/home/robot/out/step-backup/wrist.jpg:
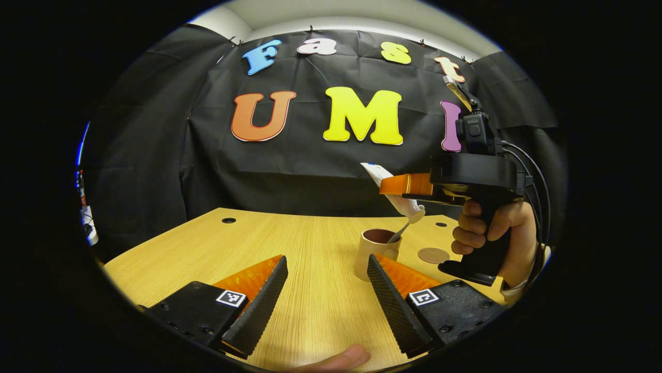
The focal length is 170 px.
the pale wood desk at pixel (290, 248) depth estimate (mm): 368
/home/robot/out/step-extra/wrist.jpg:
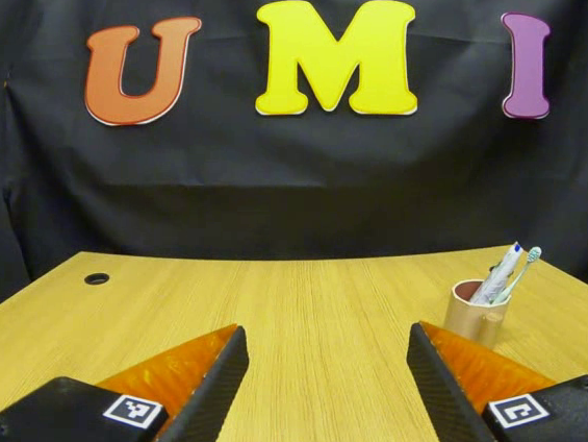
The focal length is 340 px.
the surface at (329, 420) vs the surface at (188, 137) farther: surface at (188, 137)
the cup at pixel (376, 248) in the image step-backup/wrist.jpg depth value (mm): 247
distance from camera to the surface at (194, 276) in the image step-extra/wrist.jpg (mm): 489
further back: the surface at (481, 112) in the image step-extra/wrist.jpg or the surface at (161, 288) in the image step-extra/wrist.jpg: surface at (161, 288) in the image step-extra/wrist.jpg
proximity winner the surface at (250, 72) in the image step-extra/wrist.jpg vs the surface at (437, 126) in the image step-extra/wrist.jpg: surface at (437, 126) in the image step-extra/wrist.jpg
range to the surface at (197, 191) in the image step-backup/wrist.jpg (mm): 621
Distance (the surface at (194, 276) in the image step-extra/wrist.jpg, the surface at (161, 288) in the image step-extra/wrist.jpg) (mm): 55
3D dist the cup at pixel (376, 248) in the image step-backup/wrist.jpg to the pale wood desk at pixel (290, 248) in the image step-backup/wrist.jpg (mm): 214
